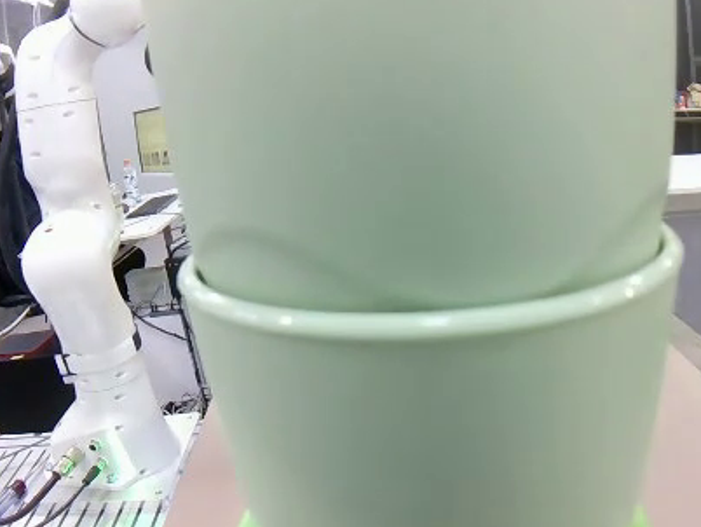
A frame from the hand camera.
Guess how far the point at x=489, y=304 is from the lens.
7 centimeters

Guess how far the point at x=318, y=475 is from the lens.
8 centimeters

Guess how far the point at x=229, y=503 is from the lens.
57 centimeters

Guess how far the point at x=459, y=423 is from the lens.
7 centimeters

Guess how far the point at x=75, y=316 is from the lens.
77 centimeters

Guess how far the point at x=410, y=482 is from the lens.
7 centimeters

